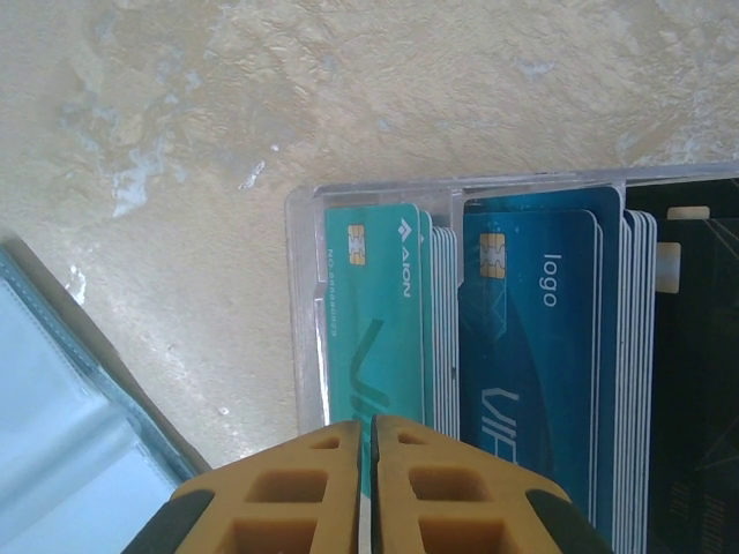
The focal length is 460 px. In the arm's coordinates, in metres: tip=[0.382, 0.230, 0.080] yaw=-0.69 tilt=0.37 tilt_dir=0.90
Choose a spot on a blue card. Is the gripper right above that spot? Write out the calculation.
Blue card: pixel (529, 289)
Where the gripper would land: (371, 388)
Error right in the picture ~ 0.035 m
Error up in the picture ~ 0.029 m
Picture right, in the arm's axes = (cos(yaw), sin(yaw)) = (cos(-0.69), sin(-0.69)) = (0.771, -0.637)
Picture up, in the arm's axes = (-sin(yaw), cos(yaw)) = (0.637, 0.771)
Move = error right * picture right + error up * picture up = 0.035 * (0.771, -0.637) + 0.029 * (0.637, 0.771) = (0.045, 0.000) m
Target = tip + move = (0.382, 0.230) + (0.045, 0.000) = (0.427, 0.230) m
Length of the move = sqrt(0.045**2 + 0.000**2) = 0.045 m
Lined up (within 0.02 m)? 0.045 >= 0.02, so no
